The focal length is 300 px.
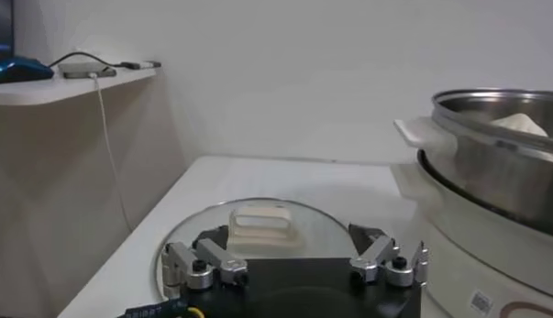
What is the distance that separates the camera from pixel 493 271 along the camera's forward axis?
0.890 ft

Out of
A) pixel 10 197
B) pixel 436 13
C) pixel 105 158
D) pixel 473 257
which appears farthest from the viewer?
pixel 10 197

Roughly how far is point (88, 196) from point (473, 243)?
0.891m

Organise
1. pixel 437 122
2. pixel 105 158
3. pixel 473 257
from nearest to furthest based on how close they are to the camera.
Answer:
pixel 473 257 < pixel 437 122 < pixel 105 158

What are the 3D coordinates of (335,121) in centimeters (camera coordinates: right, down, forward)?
(13.4, -8.6, 69.3)

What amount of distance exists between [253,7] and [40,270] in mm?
1034

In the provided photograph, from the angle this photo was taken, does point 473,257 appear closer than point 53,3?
Yes

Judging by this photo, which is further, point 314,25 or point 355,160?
point 355,160

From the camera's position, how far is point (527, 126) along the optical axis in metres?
0.372

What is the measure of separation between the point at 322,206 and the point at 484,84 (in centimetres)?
44.1

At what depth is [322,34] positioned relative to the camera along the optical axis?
626 millimetres

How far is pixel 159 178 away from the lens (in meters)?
0.790

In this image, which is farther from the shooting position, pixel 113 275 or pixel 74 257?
pixel 74 257

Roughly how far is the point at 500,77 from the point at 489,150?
0.497 m

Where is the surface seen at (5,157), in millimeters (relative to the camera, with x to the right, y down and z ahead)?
(-732, -5, 801)

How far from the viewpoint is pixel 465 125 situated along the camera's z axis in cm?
27.3

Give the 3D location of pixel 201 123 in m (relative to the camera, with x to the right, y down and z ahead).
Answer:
(-0.181, -0.086, 0.723)

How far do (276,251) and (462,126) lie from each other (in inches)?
10.42

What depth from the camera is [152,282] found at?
36.8cm

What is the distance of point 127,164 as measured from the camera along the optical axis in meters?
0.782

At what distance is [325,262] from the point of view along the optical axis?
0.174 metres

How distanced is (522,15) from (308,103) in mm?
440

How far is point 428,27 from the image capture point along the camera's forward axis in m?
0.602
